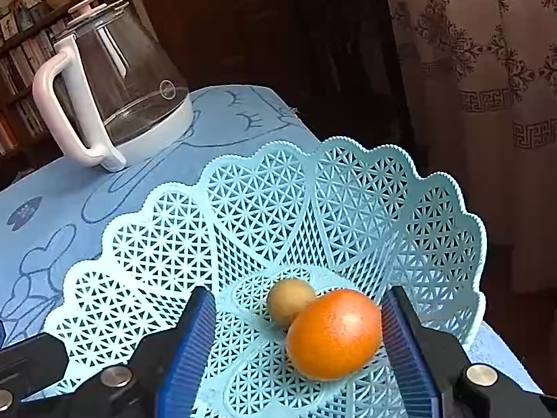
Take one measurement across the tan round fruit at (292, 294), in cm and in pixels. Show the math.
Physical size ≈ 2.5 cm
Endpoints: (270, 317), (305, 281)
Apparent size = √((305 − 270)² + (317 − 281)²) = 50 px
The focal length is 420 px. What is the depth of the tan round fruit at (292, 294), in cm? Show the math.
Depth = focal length × physical size / apparent size = 420 × 2.5 / 50 = 21.0 cm
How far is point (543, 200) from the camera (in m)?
0.710
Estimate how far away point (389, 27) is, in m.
1.075
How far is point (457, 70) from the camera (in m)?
0.815
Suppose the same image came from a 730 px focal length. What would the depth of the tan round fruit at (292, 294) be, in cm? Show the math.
Depth = focal length × physical size / apparent size = 730 × 2.5 / 50 = 36.5 cm
